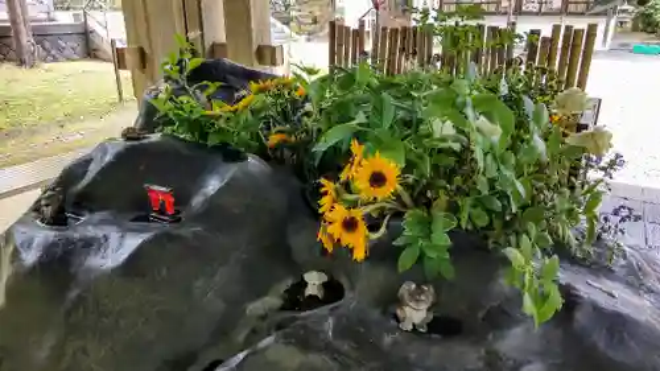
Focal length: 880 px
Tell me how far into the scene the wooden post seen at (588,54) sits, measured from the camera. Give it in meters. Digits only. 3.178
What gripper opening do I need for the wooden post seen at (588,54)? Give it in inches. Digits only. 1.3
